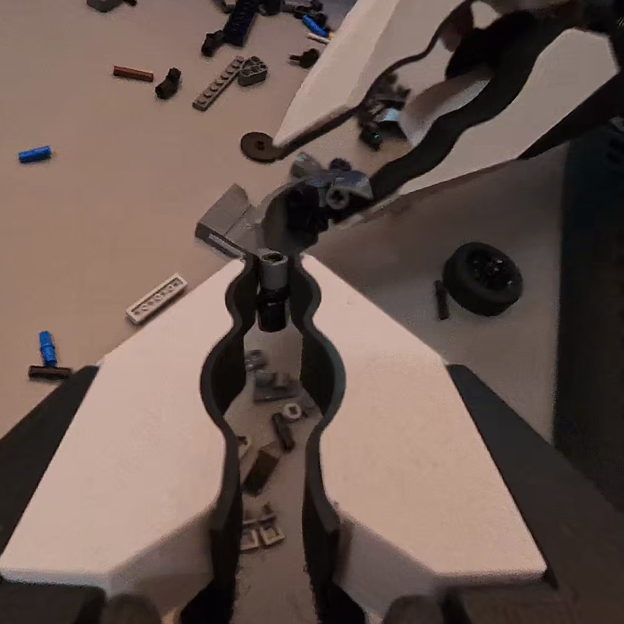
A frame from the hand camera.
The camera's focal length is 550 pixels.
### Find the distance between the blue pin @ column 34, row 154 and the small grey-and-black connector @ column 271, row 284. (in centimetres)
Roughly 19.9 cm.

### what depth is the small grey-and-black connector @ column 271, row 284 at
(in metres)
Maybe 0.135 m.

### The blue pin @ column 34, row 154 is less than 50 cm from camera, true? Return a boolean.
True

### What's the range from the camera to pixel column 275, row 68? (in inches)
Approximately 14.9 in.

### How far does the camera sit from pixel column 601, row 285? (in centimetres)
I'd estimate 32.8 cm.

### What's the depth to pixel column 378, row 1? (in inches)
The camera is 6.1 in from pixel column 378, row 1.

